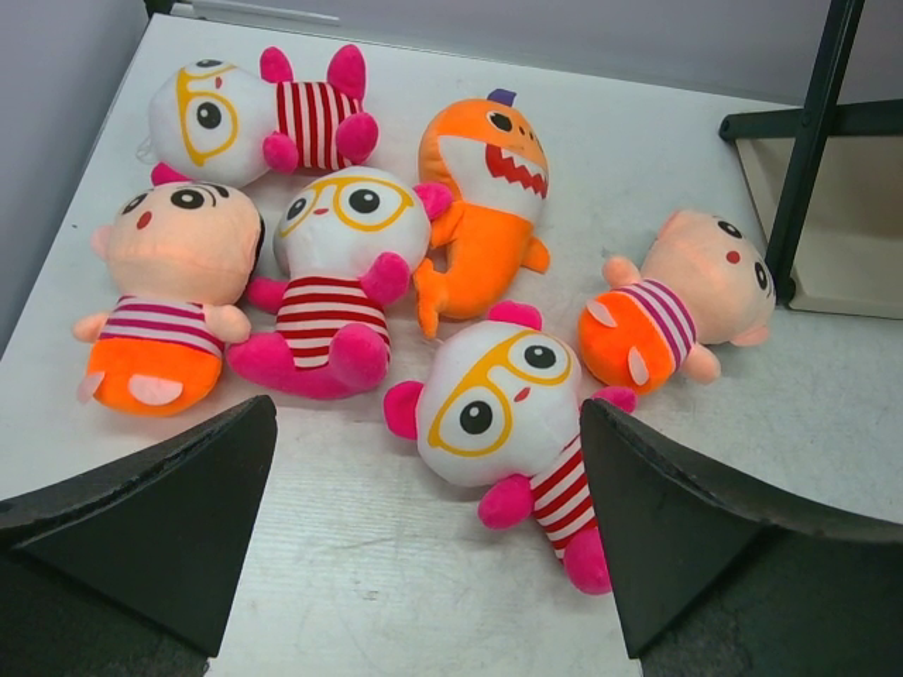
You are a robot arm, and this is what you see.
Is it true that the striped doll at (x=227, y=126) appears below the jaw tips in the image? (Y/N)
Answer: N.
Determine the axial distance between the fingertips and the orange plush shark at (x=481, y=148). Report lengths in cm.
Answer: 31.4
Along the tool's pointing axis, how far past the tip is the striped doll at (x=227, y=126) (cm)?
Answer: 32.8
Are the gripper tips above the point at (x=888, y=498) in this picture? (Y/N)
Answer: Y.
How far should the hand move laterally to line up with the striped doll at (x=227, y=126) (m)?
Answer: left 0.176
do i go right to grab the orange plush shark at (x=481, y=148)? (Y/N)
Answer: Y.
